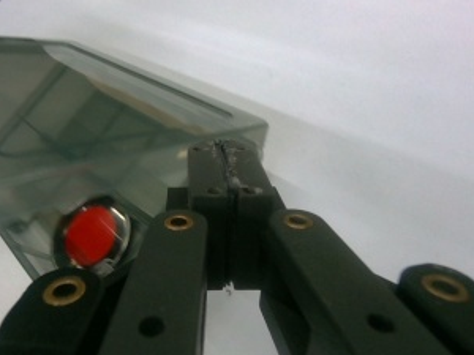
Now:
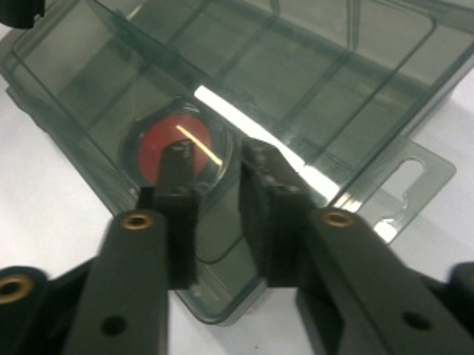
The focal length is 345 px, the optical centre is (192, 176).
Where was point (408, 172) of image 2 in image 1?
hidden
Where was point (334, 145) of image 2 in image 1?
hidden
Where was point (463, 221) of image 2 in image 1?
hidden
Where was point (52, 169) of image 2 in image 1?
[1, 261]
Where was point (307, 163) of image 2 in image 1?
hidden
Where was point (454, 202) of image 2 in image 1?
hidden
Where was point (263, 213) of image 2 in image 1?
on the gripper
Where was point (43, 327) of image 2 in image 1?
on the gripper
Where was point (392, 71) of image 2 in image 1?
hidden
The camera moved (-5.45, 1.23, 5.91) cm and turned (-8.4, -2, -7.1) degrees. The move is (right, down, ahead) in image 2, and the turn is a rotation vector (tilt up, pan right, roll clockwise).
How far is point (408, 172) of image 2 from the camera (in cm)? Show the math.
Same point in image 1: hidden, so can't triangulate
Depth ≈ 13.8 cm
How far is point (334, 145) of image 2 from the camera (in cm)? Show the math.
Same point in image 1: hidden, so can't triangulate
Depth ≈ 15.2 cm
